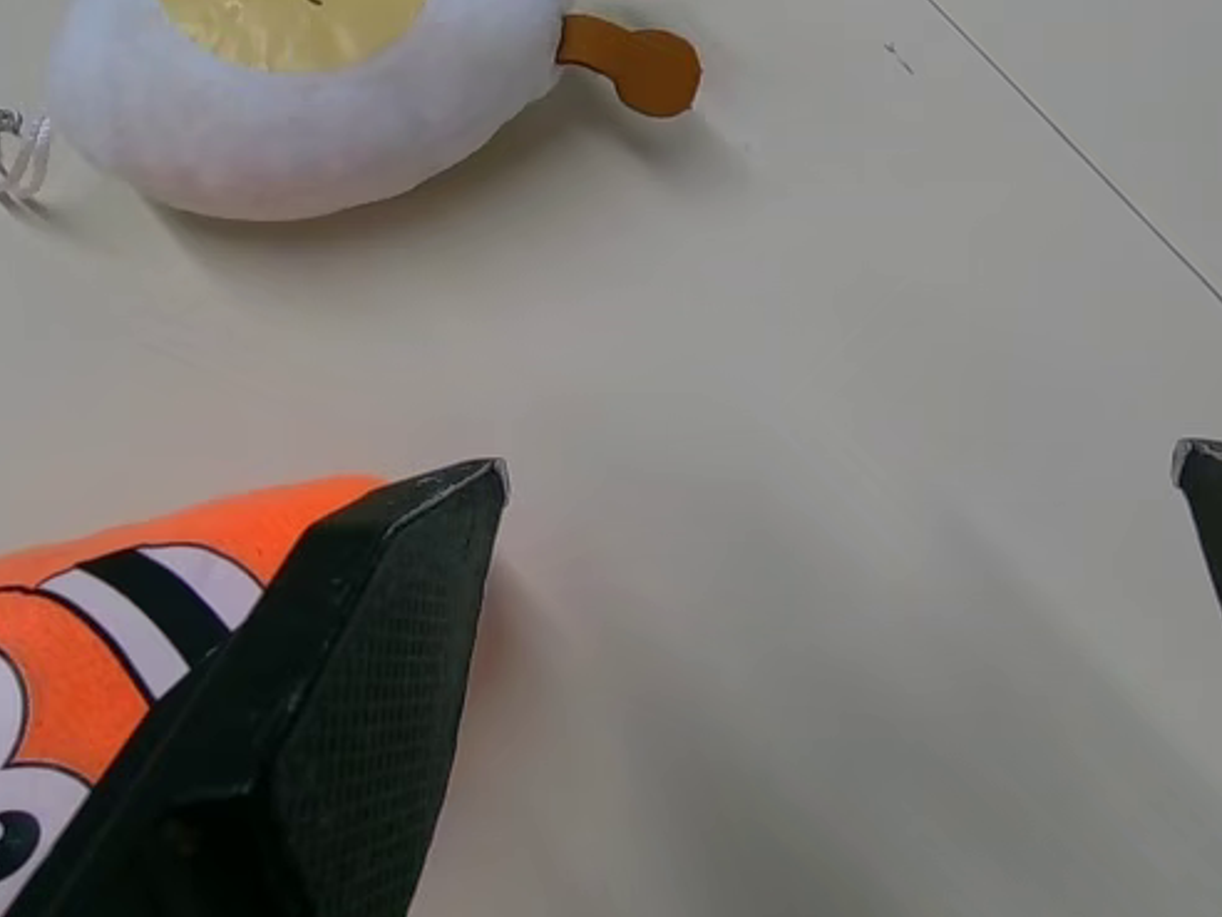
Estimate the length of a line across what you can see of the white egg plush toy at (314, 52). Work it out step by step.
Real size ≈ 10.3 cm
Edge pixels: (51, 92), (569, 15)
Size in pixels = √((569 − 51)² + (92 − 15)²) = 524 px
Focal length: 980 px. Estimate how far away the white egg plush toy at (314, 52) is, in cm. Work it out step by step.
Distance = focal length × real size / size in pixels = 980 × 10.3 / 524 = 19.3 cm
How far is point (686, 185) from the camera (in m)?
0.228
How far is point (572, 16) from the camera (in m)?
0.214
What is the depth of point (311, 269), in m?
0.205
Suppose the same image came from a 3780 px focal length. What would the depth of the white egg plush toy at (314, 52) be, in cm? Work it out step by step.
Distance = focal length × real size / size in pixels = 3780 × 10.3 / 524 = 74.3 cm
